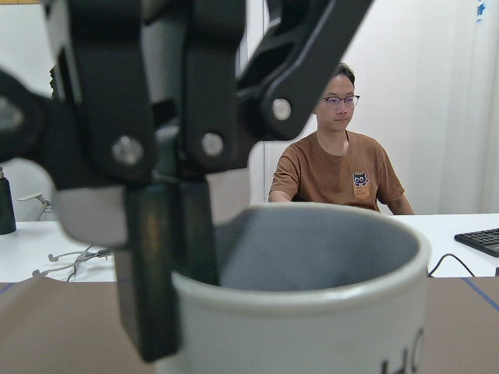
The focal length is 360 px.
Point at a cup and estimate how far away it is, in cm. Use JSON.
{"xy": [321, 294], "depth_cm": 8.1}
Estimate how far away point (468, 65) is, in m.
2.244
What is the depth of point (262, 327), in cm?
8.1
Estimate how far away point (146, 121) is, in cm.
8.2
